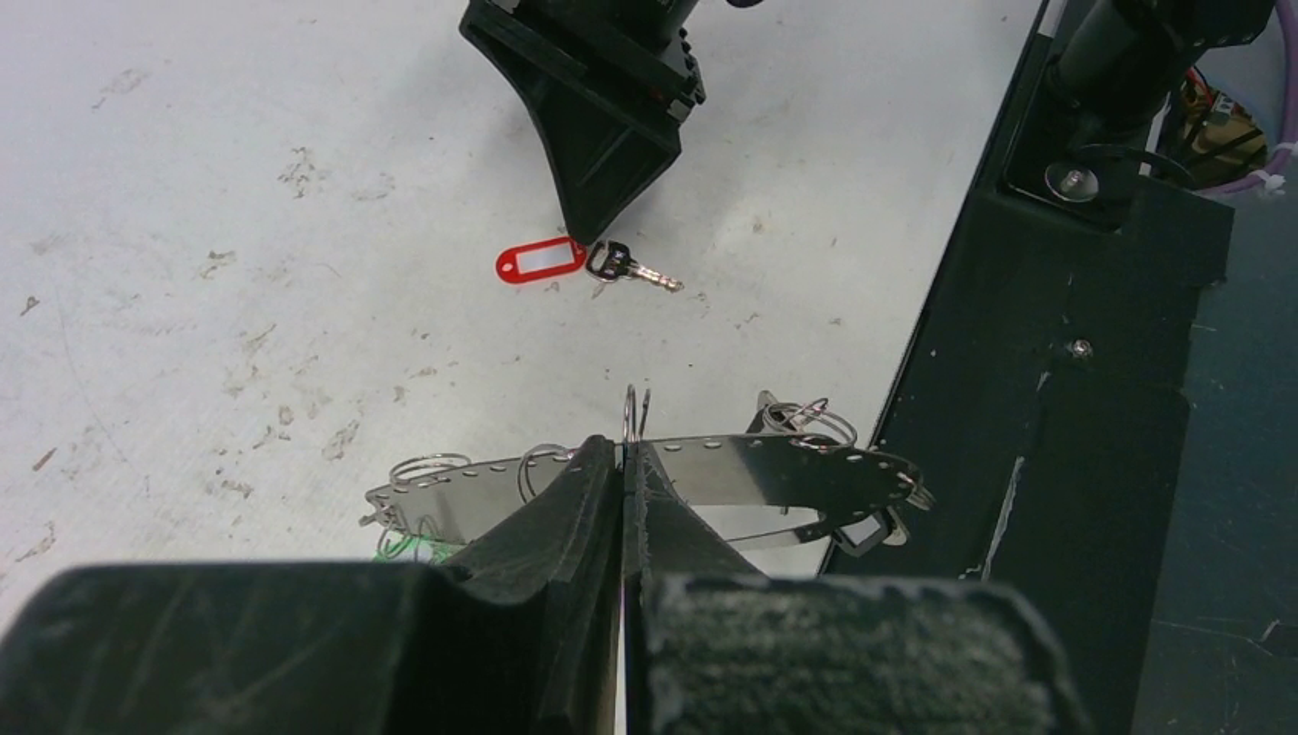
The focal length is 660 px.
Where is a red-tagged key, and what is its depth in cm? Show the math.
Pixel: (547, 259)
Opposite edges: (496, 269), (586, 251)
Apparent size = √((586 − 496)² + (269 − 251)²) = 92 px
Actual size ≈ 4.9 cm
Depth = focal length × actual size / apparent size = 660 × 4.9 / 92 = 35.2 cm
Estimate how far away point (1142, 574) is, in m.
0.293
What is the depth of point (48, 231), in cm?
36.4
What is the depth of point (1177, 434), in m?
0.320
